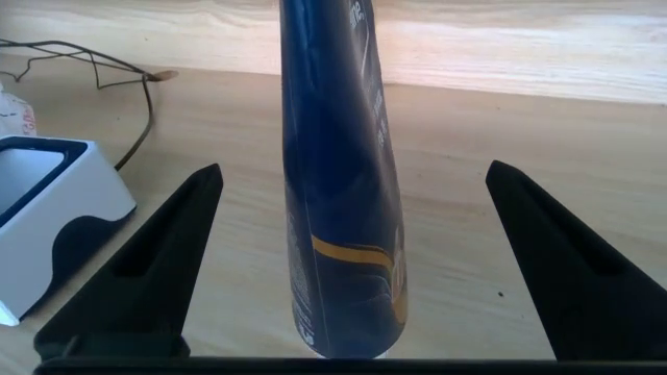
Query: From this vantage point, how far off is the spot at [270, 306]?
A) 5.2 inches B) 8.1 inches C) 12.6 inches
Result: B
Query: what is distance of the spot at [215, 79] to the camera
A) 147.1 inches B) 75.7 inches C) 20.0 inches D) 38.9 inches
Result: C
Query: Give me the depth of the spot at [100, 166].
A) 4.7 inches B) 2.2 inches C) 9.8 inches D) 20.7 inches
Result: C
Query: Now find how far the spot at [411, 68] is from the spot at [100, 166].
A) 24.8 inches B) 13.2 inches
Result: B
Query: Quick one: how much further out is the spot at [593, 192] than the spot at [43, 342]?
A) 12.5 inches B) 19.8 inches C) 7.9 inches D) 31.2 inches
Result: C
